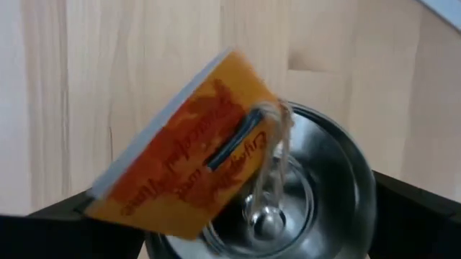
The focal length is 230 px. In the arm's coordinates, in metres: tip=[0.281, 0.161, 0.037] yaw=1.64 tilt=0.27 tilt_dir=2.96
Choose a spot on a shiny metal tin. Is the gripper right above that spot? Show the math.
Shiny metal tin: at (302, 194)
Where the gripper would land: (252, 168)
Offset right in the image ≈ 0.011 m
Offset up in the image ≈ 0.000 m
Image right, in the arm's axes = (cos(yaw), sin(yaw)) = (cos(1.64), sin(1.64)) = (-0.069, 0.998)
Image up, in the arm's axes = (-sin(yaw), cos(yaw)) = (-0.998, -0.069)
Move = offset right * image right + offset up * image up = 0.011 * (-0.069, 0.998) + 0.000 * (-0.998, -0.069) = (-0.001, 0.011) m
Goal = tip + move = (0.281, 0.161) + (-0.001, 0.011) = (0.280, 0.172) m
Length of the move = sqrt((-0.001)^2 + 0.011^2) = 0.011 m
Lined up (within 0.02 m)? 0.011 < 0.02, so yes
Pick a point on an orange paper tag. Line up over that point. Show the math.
Orange paper tag: at (191, 162)
Where the gripper would land: (252, 168)
Offset right in the image ≈ -0.023 m
Offset up in the image ≈ 0.016 m
Image right, in the arm's axes = (cos(yaw), sin(yaw)) = (cos(1.64), sin(1.64)) = (-0.069, 0.998)
Image up, in the arm's axes = (-sin(yaw), cos(yaw)) = (-0.998, -0.069)
Move = offset right * image right + offset up * image up = -0.023 * (-0.069, 0.998) + 0.016 * (-0.998, -0.069) = (-0.014, -0.024) m
Goal = tip + move = (0.281, 0.161) + (-0.014, -0.024) = (0.267, 0.137) m
Length of the move = sqrt((-0.014)^2 + (-0.024)^2) = 0.028 m
Lined up before the move (within 0.02 m)? 0.028 >= 0.02, so no
